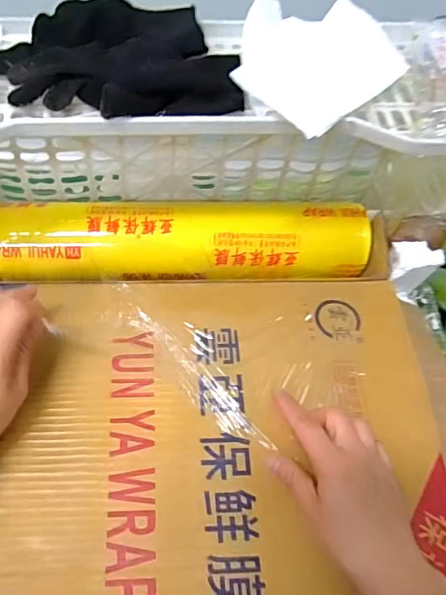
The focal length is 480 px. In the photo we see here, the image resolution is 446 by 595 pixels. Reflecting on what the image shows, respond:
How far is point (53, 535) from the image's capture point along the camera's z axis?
34.7cm

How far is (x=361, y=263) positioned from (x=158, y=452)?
1.012 ft

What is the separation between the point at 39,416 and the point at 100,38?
31.4cm

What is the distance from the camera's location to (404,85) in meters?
0.432

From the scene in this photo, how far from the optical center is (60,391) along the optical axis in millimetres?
399

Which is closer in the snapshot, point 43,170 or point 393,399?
point 393,399

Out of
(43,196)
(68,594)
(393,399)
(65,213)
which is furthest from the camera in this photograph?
(43,196)

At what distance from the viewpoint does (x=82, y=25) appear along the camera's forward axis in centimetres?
38.7

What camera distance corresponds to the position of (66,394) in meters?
0.398

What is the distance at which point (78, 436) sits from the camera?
1.262 feet

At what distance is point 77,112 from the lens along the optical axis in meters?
0.380

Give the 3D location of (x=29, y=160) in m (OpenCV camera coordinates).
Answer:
(-0.213, -0.150, 0.513)

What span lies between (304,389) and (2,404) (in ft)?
0.817

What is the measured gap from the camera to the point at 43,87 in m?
0.362

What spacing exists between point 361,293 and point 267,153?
189mm

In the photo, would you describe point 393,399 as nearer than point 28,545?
No

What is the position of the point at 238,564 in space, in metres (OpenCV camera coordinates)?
(0.011, 0.198, 0.355)

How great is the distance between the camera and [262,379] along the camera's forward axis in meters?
0.430

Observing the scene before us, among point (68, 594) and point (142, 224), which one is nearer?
point (68, 594)

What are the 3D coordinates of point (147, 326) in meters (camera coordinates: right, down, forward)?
(-0.070, 0.027, 0.436)

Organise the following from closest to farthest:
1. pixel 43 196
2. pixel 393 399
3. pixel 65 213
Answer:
1. pixel 393 399
2. pixel 65 213
3. pixel 43 196

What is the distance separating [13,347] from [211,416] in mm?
172

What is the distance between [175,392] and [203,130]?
219mm
